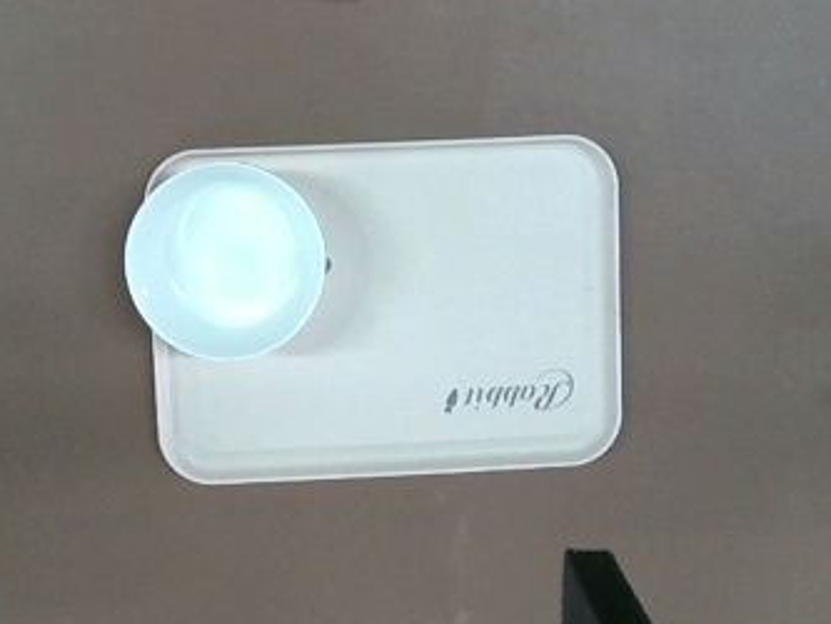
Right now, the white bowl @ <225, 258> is 44.9 centimeters from the gripper tips.
